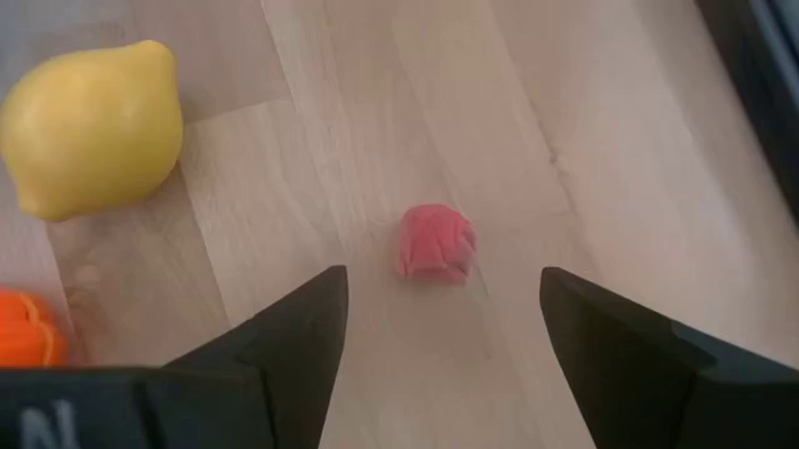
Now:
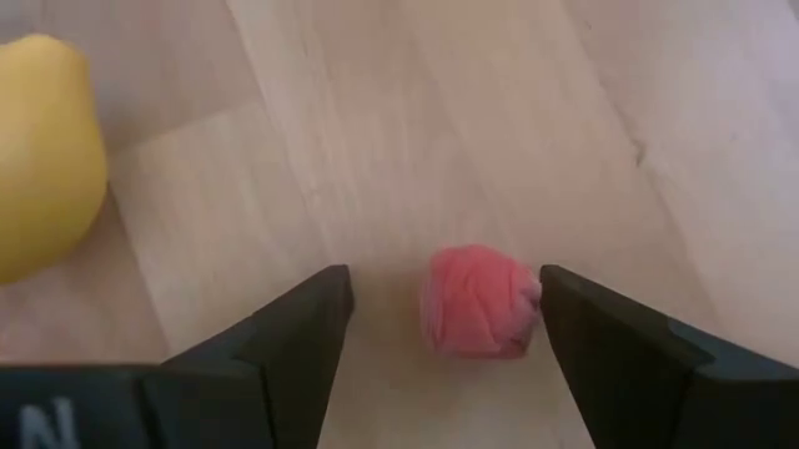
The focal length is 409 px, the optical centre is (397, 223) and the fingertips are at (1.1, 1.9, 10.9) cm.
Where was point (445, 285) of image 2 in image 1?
[413, 228]
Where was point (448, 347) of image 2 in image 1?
[414, 267]
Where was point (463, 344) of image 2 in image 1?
[424, 265]
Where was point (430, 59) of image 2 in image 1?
[413, 77]
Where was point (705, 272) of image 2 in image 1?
[592, 241]
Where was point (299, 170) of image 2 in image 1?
[314, 150]
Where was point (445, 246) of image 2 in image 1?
[414, 204]
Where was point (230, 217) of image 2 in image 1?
[262, 179]
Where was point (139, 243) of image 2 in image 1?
[194, 193]
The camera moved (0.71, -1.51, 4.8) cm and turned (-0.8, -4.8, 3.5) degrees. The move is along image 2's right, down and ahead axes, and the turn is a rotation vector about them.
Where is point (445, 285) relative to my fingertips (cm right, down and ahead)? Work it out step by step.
Match in image 1: (413, 228)
Lens distortion: small
Corrected for the turn = (413, 228) rotated by (0.8, 4.8, -3.5) degrees = (448, 220)
Parallax in y = 220 - 285 = -65 px
Pixels from centre = 220 - 223 = -3 px
Depth = (focal length · move down - pixels from centre · move ahead) / parallax = (409 · (-1.51) - (-3) · 4.8) / (-65) = (-617.59 - (-14.4)) / (-65) = -603.19 / (-65) = 9.3 cm
Right of the camera = (x - centre x) · depth / focal length = (445 - 397) · 9.3 / 409 = 1.1 cm
Down from the camera = (y - centre y) · depth / focal length = (285 - 223) · 9.3 / 409 = 1.4 cm
From the fingertips = (right, down, depth) - fingertips = (1.1, 1.4, 9.3) - (1.1, 1.9, 10.9) = (0.0, -0.5, -1.6) cm
Between the fingers? yes
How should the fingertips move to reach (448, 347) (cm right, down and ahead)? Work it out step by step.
Match in image 1: (414, 267)
Lens distortion: small
Corrected for the turn = (414, 267) rotated by (0.8, 4.8, -3.5) degrees = (451, 259)
Parallax in y = 259 - 347 = -88 px
Pixels from centre = 259 - 223 = 36 px
Depth = (focal length · move down - pixels from centre · move ahead) / parallax = (409 · (-1.51) - 36 · 4.8) / (-88) = (-617.59 - 172.8) / (-88) = -790.39 / (-88) = 9.0 cm
Right of the camera = (x - centre x) · depth / focal length = (448 - 397) · 9.0 / 409 = 1.1 cm
Down from the camera = (y - centre y) · depth / focal length = (347 - 223) · 9.0 / 409 = 2.7 cm
From the fingertips = (right, down, depth) - fingertips = (1.1, 2.7, 9.0) - (1.1, 1.9, 10.9) = (0.0, 0.8, -1.9) cm
Between the fingers? yes
